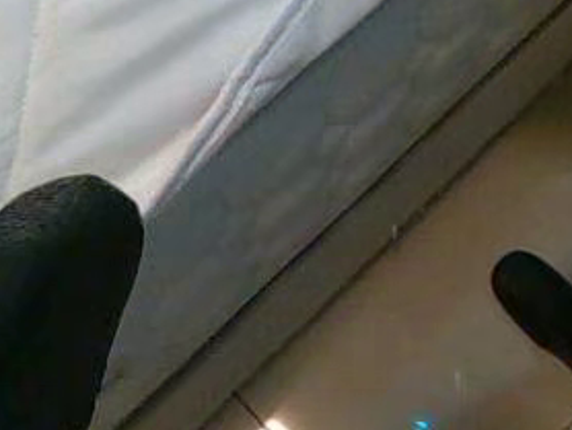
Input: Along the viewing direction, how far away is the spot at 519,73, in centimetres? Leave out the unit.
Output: 64.2
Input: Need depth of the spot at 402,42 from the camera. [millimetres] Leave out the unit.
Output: 410
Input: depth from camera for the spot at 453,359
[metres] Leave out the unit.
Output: 0.822
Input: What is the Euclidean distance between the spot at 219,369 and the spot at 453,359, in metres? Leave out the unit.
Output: 0.282
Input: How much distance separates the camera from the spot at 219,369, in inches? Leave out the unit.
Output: 25.1
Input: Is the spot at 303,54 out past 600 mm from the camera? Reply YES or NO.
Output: NO.
